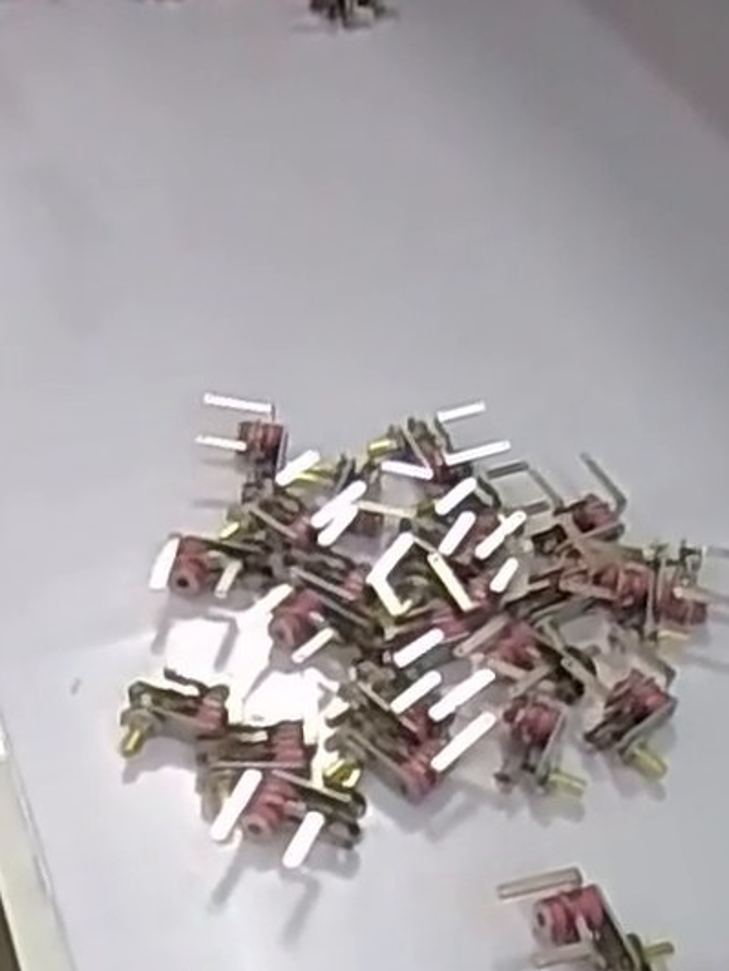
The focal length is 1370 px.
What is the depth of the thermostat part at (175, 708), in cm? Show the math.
Endpoints: (120, 719), (228, 696)
Real size ≈ 3.5 cm
Apparent size = sqrt((228 - 120)^2 + (719 - 696)^2) = 110 px
Depth = focal length * real size / apparent size = 1370 * 3.5 / 110 = 43.6 cm
